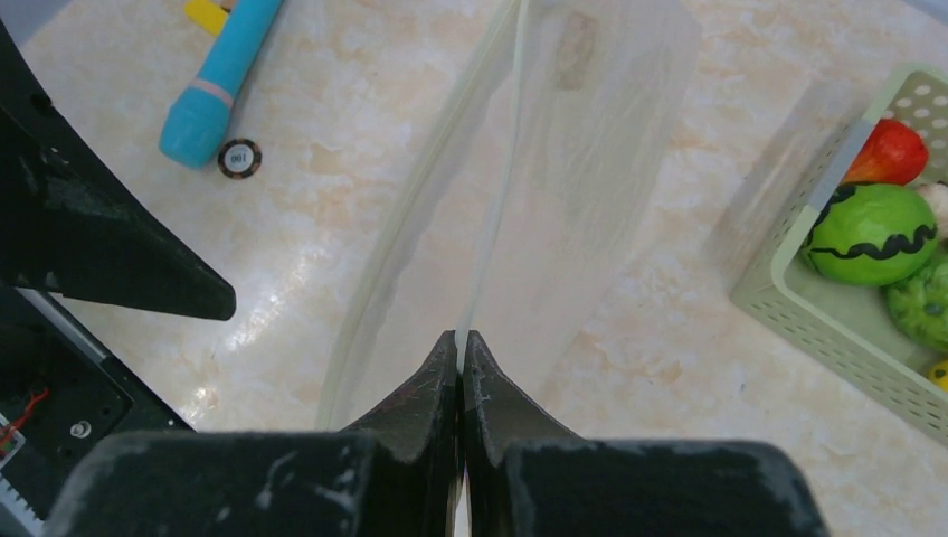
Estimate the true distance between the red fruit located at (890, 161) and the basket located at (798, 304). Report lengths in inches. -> 6.2 in
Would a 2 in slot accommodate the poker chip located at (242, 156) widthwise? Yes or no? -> yes
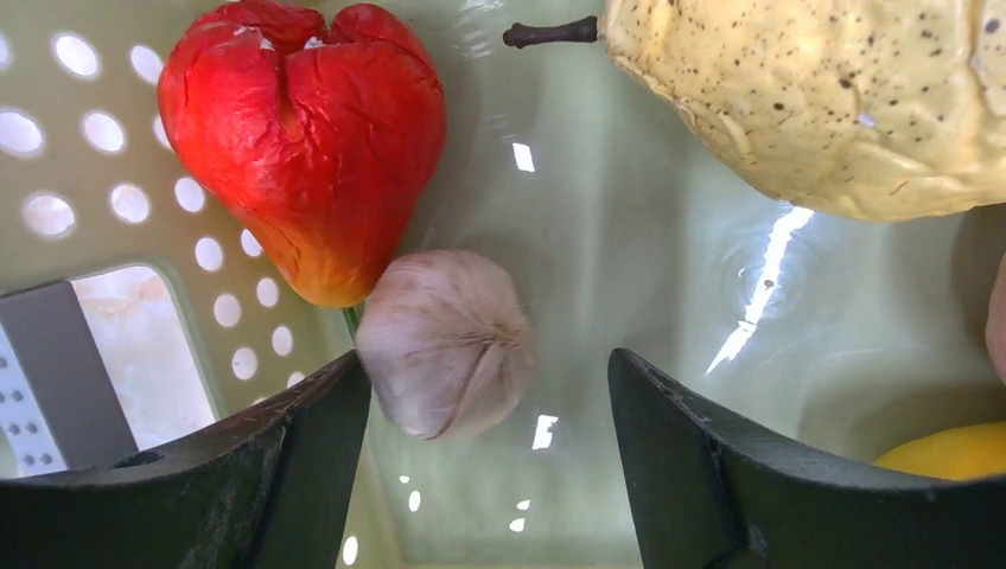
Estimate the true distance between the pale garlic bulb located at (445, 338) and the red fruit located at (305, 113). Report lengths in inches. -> 2.2 in
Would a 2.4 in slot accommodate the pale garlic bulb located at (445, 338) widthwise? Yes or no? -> yes
